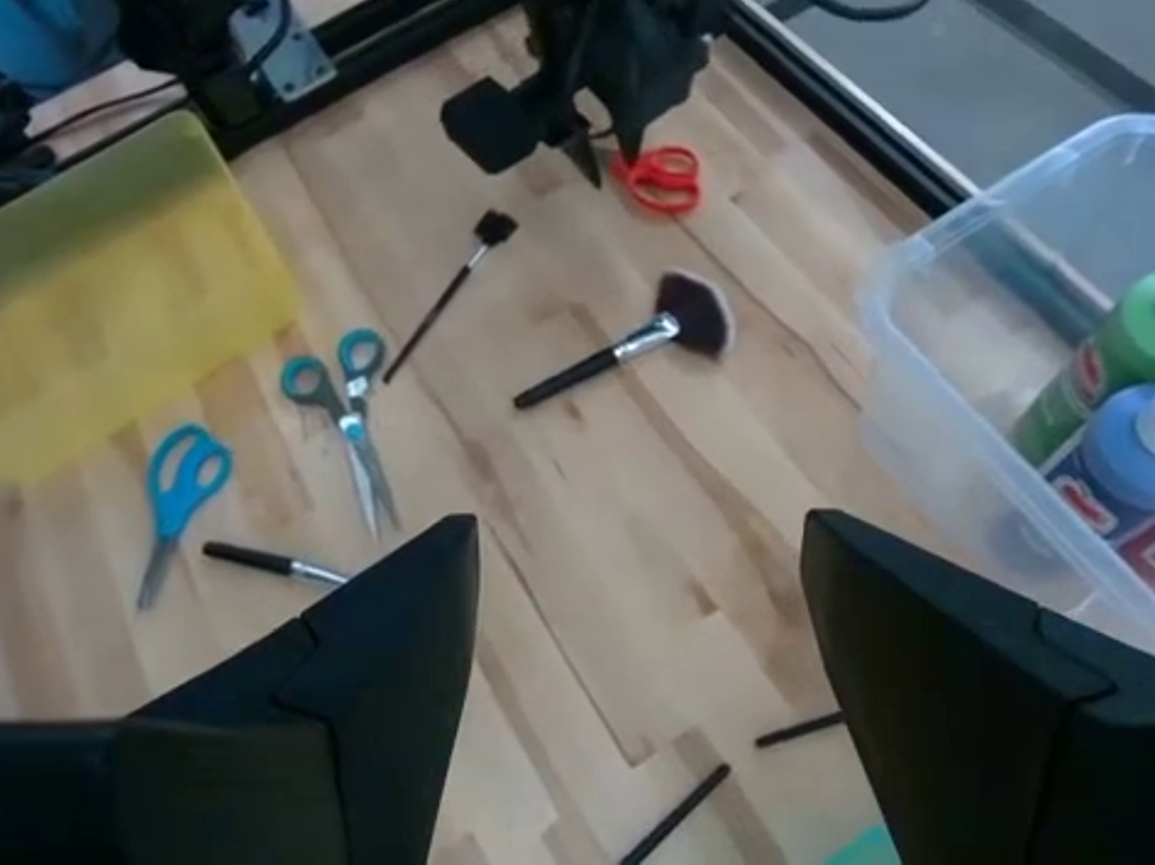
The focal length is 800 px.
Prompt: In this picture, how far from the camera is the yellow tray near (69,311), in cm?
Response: 60.9 cm.

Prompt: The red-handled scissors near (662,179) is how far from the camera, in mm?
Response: 576 mm.

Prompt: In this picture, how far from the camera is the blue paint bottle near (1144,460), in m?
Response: 0.309 m.

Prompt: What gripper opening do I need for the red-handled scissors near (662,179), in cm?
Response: 5.6 cm.

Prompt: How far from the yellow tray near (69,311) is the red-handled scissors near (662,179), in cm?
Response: 46.4 cm.

